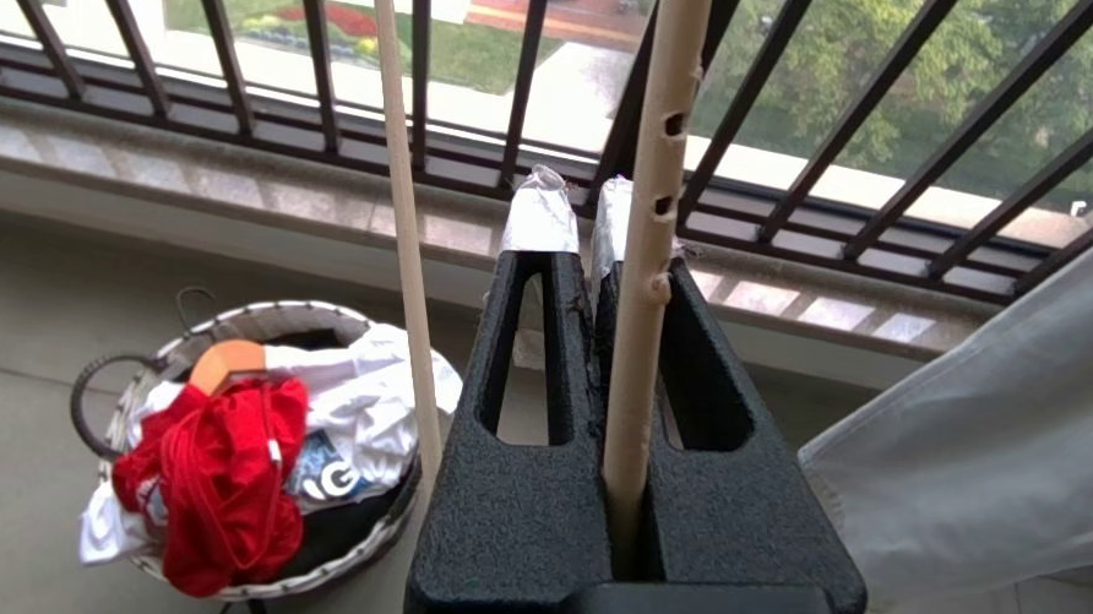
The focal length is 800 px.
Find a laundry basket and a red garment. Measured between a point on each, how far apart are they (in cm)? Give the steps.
Laundry basket: pixel (281, 320), depth ≈ 101.3 cm
Red garment: pixel (237, 526), depth ≈ 81.6 cm
Offset in the image plane ≈ 19.0 cm
Depth offset = 101.3 - 81.6 = 19.7 cm
Distance = √(offset in the image plane² + depth offset²) = √(19.0² + 19.7²) = 27.4 cm
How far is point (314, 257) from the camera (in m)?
1.240
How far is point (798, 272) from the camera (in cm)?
115.4
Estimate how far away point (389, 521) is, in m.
0.879
